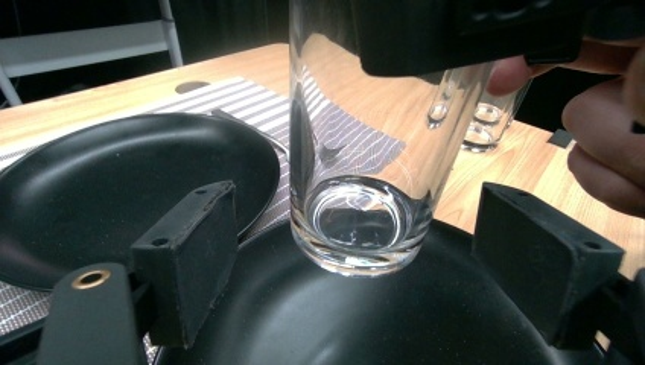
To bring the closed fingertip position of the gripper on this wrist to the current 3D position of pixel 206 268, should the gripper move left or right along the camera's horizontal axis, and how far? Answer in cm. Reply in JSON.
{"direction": "left", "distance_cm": 3.7}

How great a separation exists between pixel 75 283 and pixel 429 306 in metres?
0.18

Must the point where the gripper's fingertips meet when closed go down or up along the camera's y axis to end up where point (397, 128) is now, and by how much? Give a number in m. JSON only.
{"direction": "up", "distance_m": 0.023}

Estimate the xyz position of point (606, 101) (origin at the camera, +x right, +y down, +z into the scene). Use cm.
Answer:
(10.6, -3.1, 12.2)

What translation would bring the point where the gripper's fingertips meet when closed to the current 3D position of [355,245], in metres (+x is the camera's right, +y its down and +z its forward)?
(0.002, 0.015, 0.005)

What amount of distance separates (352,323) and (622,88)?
6.38 inches

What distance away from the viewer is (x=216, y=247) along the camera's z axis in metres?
0.08

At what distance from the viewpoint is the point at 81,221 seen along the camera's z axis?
0.796 feet

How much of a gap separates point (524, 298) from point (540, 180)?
305 millimetres

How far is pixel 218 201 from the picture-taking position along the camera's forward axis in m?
0.08

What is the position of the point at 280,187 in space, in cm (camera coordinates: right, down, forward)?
(-3.9, 0.4, 29.9)

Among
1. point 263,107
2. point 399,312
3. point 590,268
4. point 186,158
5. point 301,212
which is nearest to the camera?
point 590,268

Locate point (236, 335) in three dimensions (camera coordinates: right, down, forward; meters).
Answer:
(-0.046, 0.079, 0.172)

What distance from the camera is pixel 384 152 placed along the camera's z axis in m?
0.10

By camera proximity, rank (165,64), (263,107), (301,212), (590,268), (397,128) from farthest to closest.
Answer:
(165,64), (263,107), (301,212), (397,128), (590,268)

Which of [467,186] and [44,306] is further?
[467,186]

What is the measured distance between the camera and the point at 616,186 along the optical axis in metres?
0.13

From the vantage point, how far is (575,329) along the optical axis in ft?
0.22

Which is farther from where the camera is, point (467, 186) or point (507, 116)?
point (507, 116)

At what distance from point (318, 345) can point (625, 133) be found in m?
0.16

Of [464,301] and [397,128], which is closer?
[397,128]

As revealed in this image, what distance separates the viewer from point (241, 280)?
18.8cm

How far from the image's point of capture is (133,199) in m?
0.26

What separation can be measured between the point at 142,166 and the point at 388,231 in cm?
26.3

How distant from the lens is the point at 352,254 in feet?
0.40

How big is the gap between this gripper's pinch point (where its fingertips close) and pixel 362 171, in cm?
1.5

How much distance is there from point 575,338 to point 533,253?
0.060 feet
